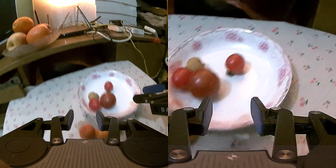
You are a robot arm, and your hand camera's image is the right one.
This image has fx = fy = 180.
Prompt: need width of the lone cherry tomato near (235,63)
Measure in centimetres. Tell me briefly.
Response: It measures about 3.0 cm.

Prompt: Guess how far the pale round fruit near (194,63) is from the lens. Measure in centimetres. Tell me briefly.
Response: 26.9 cm or so.

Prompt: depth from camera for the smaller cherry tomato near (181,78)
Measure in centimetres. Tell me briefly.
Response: Close to 24.3 cm.

